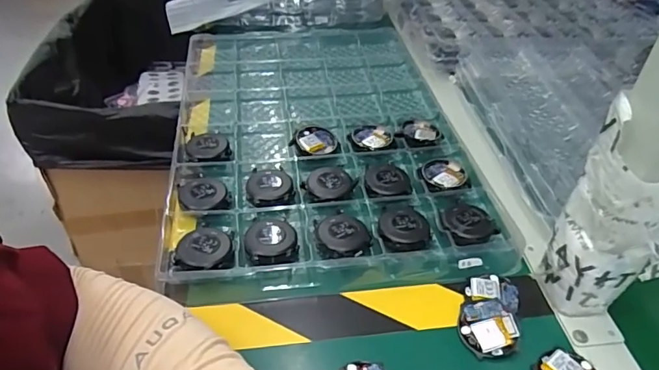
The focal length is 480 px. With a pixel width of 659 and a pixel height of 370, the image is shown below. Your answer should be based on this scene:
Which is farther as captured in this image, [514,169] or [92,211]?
[92,211]

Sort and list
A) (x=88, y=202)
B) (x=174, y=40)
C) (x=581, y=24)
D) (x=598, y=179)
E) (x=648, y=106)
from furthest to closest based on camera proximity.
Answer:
(x=174, y=40), (x=88, y=202), (x=581, y=24), (x=598, y=179), (x=648, y=106)

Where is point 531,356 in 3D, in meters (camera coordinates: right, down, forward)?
(0.142, 0.121, 0.335)

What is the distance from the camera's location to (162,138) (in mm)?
818

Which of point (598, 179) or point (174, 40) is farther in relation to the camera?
point (174, 40)

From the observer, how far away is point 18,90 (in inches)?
32.18

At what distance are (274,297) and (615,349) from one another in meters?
0.254

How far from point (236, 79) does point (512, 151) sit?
0.352m

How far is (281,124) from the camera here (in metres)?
0.535

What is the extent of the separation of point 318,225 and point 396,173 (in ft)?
0.336

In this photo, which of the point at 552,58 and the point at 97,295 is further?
the point at 552,58

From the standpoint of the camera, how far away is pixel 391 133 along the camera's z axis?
1.757ft

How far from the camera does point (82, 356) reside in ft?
0.901

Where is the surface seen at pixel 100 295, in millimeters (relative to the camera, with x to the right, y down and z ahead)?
(-141, 68, 294)

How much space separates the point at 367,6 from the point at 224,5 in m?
0.220

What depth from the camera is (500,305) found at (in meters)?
0.358

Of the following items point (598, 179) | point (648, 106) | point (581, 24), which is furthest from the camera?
point (581, 24)

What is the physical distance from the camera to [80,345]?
0.276m

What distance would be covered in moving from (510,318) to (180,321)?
23.0 centimetres

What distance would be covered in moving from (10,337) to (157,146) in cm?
64.3

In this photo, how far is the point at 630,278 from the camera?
33.0 cm

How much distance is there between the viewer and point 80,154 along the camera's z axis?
83.8 centimetres

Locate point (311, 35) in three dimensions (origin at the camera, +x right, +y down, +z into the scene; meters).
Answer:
(-0.026, -0.220, 0.701)
